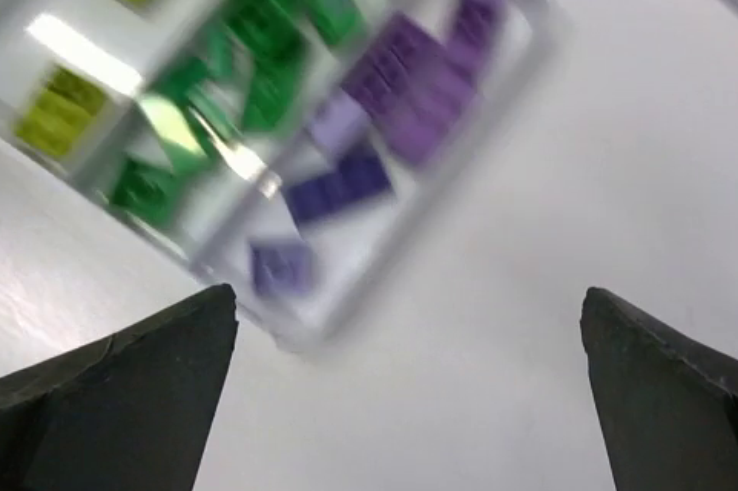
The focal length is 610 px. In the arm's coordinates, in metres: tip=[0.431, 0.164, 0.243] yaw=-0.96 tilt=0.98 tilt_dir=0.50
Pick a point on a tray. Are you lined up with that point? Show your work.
Tray: pixel (28, 14)
Going straight down, the gripper lands at: (364, 290)
Offset right in the picture ≈ -0.202 m
Offset up in the picture ≈ 0.163 m
Picture right, in the arm's axes = (cos(yaw), sin(yaw)) = (cos(-0.96), sin(-0.96)) = (0.574, -0.819)
Picture up, in the arm's axes = (-sin(yaw), cos(yaw)) = (0.819, 0.574)
Move = offset right × picture right + offset up × picture up = -0.202 × (0.574, -0.819) + 0.163 × (0.819, 0.574) = (0.018, 0.259) m
New position = tip + move = (0.431, 0.164) + (0.018, 0.259) = (0.449, 0.423) m
Distance to move = √(0.018² + 0.259²) = 0.260 m
Lined up (within 0.02 m)? 0.260 ≥ 0.02, so no
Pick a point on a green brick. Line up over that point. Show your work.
Green brick: pixel (332, 9)
Going straight down, the gripper lands at: (364, 290)
Offset right in the picture ≈ -0.022 m
Offset up in the picture ≈ 0.164 m
Picture right, in the arm's axes = (cos(yaw), sin(yaw)) = (cos(-0.96), sin(-0.96)) = (0.574, -0.819)
Picture up, in the arm's axes = (-sin(yaw), cos(yaw)) = (0.819, 0.574)
Move = offset right × picture right + offset up × picture up = -0.022 × (0.574, -0.819) + 0.164 × (0.819, 0.574) = (0.122, 0.112) m
New position = tip + move = (0.431, 0.164) + (0.122, 0.112) = (0.553, 0.276) m
Distance to move = √(0.122² + 0.112²) = 0.166 m
Lined up before moving (within 0.02 m)? 0.166 ≥ 0.02, so no
